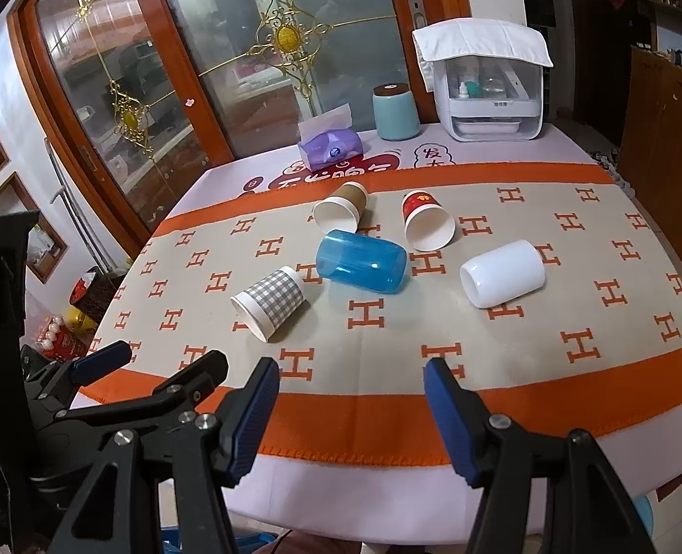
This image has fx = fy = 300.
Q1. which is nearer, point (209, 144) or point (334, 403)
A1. Point (334, 403)

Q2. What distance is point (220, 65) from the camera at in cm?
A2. 66.5 cm

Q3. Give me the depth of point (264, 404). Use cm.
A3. 9.9 cm

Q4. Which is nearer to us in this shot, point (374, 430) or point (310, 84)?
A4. Point (374, 430)

